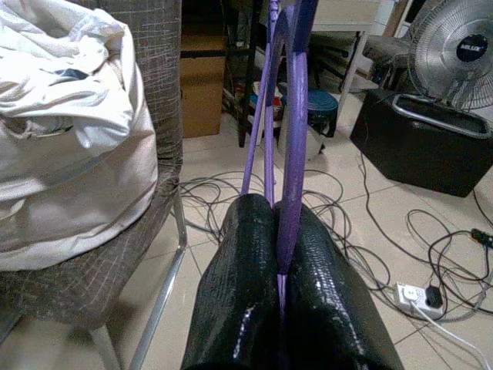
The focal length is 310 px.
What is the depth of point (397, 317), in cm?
100.4
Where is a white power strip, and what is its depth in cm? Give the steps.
Position in the image: (406, 293)
Opposite edges: (415, 314), (421, 288)
Apparent span = sqrt((421 - 415)^2 + (314 - 288)^2) = 27 px
True span ≈ 8.6 cm
Depth = focal length * true span / apparent span = 310 * 8.6 / 27 = 98.7 cm
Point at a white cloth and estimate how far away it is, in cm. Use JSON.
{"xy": [79, 162], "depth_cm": 45.6}
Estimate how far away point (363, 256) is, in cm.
116.9
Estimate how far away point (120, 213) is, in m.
0.60
